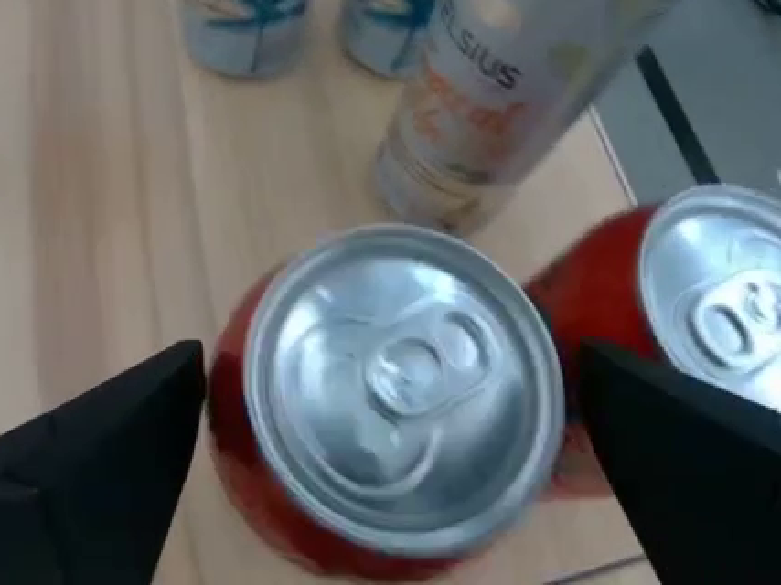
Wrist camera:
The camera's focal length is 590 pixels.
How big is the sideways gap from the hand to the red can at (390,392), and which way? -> It comes to 3 millimeters left.
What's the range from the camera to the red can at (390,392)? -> 93 millimeters.
